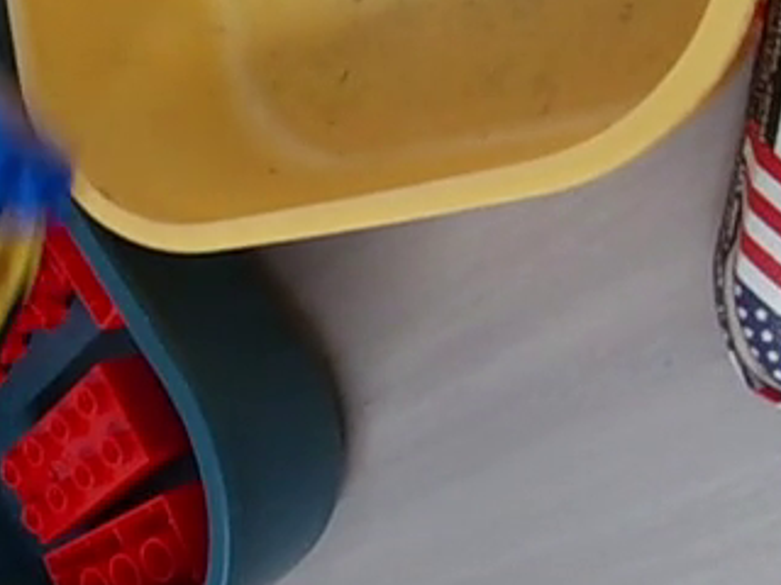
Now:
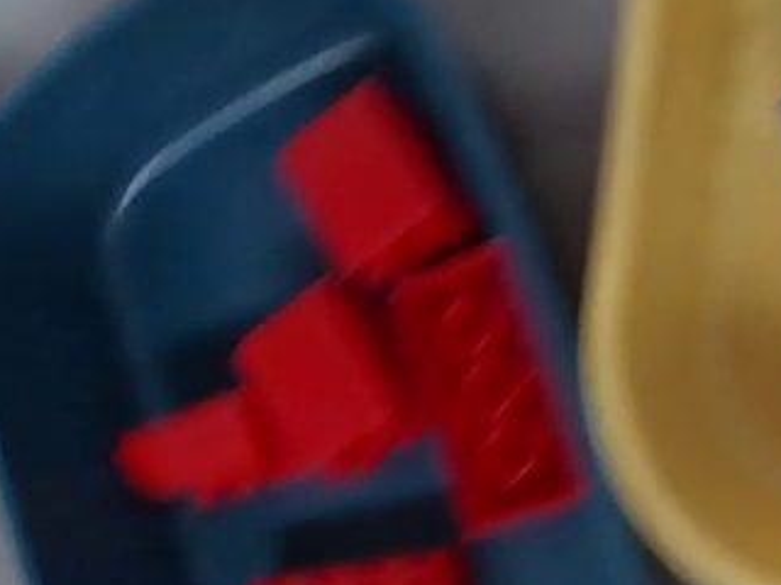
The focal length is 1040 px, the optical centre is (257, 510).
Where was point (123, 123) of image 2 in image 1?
out of view
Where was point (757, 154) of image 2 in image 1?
out of view
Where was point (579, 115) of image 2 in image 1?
out of view
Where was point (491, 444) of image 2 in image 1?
hidden
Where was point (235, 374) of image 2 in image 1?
out of view
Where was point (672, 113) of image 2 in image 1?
out of view
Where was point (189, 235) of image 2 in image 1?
out of view
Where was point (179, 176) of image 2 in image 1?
out of view
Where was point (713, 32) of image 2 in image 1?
out of view
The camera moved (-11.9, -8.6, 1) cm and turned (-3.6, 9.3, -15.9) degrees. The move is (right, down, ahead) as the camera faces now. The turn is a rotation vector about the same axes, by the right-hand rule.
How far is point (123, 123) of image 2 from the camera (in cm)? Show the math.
Match in image 1: out of view, so can't triangulate
Depth by eye ≈ 28.7 cm
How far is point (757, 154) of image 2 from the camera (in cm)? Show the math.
Match in image 1: out of view, so can't triangulate
Depth by eye ≈ 21.4 cm
